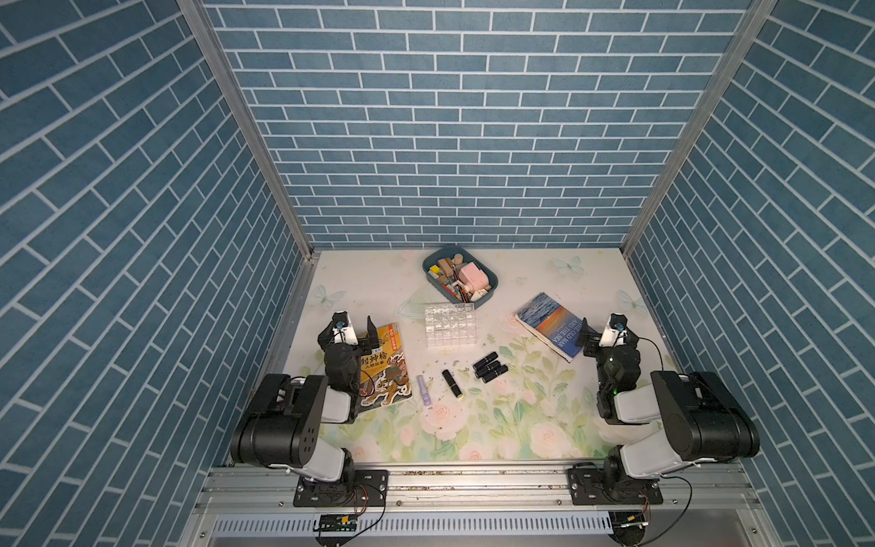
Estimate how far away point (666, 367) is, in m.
0.955
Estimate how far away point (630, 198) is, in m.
1.109
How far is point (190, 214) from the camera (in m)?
0.716
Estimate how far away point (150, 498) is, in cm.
62.0
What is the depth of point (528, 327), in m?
1.017
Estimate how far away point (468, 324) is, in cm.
101.2
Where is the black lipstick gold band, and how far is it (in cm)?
(456, 390), 89.1 cm
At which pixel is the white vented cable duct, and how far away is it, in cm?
(268, 525), 71.0 cm
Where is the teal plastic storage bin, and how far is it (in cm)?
(455, 272), 111.9 cm
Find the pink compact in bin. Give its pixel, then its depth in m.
(470, 274), 1.068 m
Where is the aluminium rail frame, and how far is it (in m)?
(402, 490), 0.763 m
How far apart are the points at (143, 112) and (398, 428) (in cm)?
82.9
